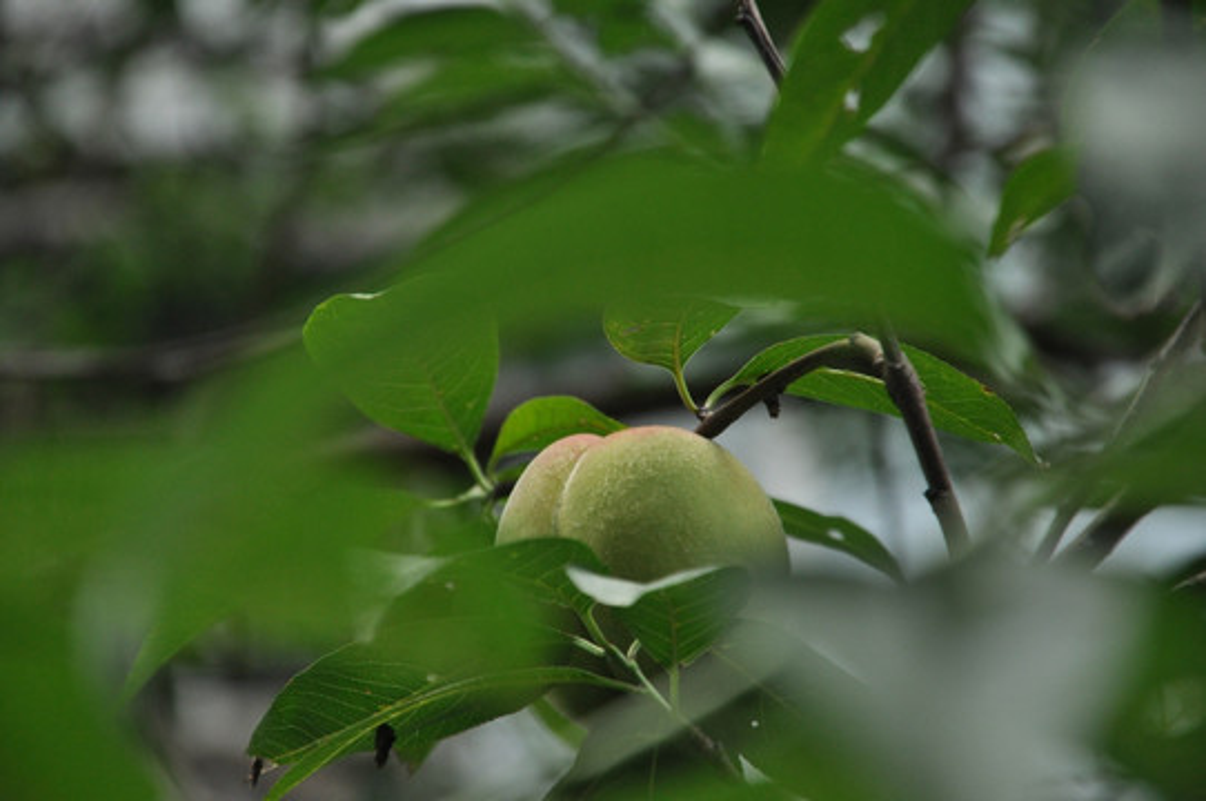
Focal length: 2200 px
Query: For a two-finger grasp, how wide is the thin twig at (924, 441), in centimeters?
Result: I'd say 0.6 centimetres.
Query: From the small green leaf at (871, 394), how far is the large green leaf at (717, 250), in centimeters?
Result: Approximately 26.0 centimetres.
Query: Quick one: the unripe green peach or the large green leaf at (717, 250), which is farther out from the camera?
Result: It's the unripe green peach.
